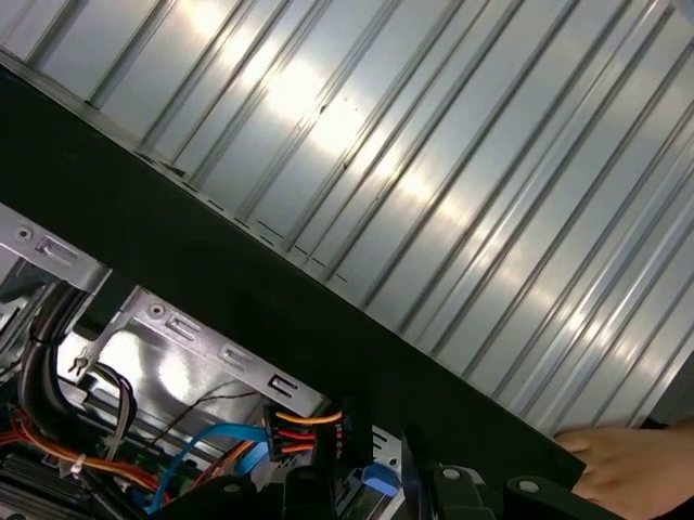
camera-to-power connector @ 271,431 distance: 0.18 m
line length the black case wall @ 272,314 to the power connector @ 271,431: 0.06 m
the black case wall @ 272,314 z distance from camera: 0.16 m
